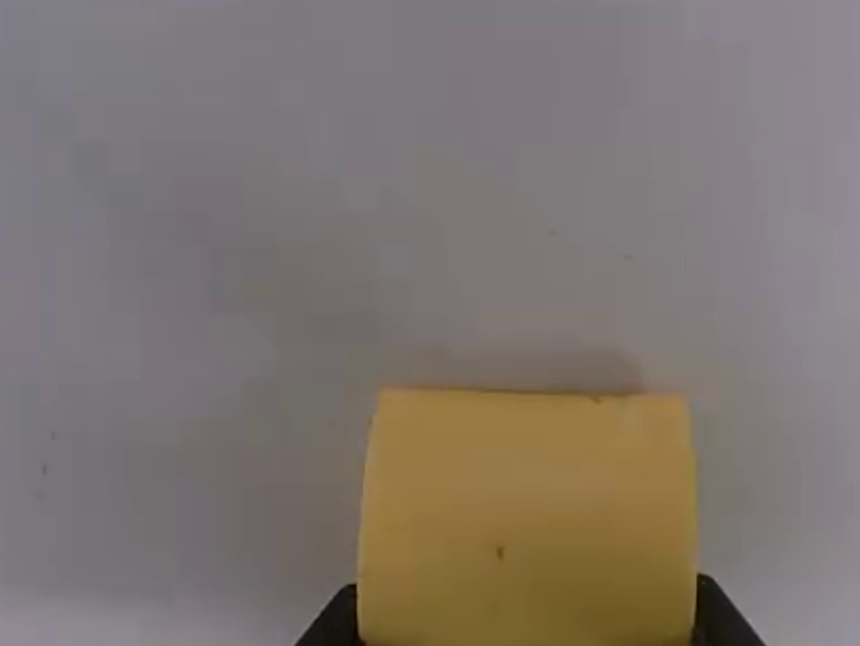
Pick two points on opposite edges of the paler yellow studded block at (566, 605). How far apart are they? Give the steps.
Physical size ~ 3.2 cm
Opposite edges: (359, 605), (693, 605)
Size in pixels = 693 - 359 = 334 px
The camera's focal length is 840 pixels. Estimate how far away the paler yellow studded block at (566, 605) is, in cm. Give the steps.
Depth = focal length * physical size / size in pixels = 840 * 3.2 / 334 = 8.0 cm
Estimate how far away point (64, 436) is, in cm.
8.7
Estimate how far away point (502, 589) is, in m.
0.077
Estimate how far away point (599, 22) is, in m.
0.072
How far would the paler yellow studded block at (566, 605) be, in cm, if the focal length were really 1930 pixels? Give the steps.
Depth = focal length * physical size / size in pixels = 1930 * 3.2 / 334 = 18.5 cm
